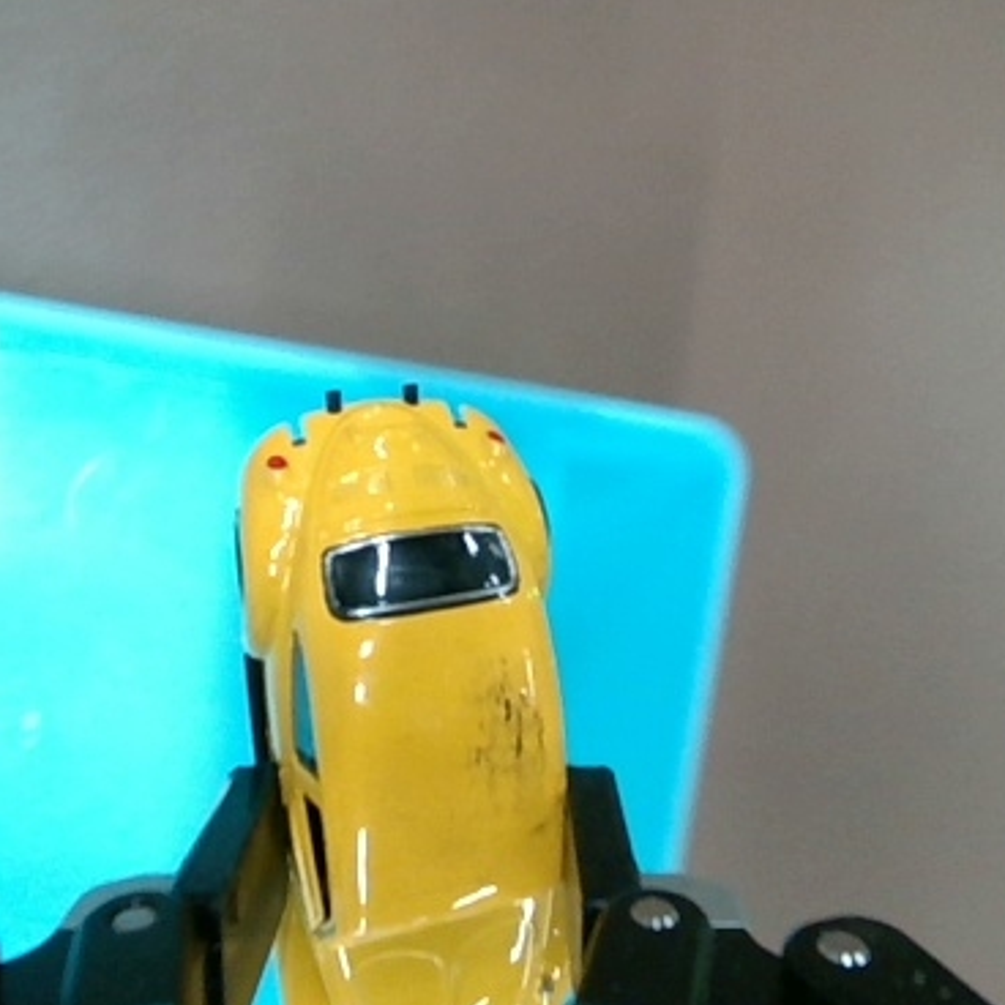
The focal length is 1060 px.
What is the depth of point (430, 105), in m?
0.327
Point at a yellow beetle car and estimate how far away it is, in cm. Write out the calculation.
Position in the image: (389, 528)
Edges: (266, 738), (562, 711)
Size in pixels = √((562 − 266)² + (738 − 711)²) = 297 px
Actual size ≈ 4.1 cm
Depth = focal length × actual size / size in pixels = 1060 × 4.1 / 297 = 14.6 cm
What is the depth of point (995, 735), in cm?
39.1
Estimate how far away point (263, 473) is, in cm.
15.0
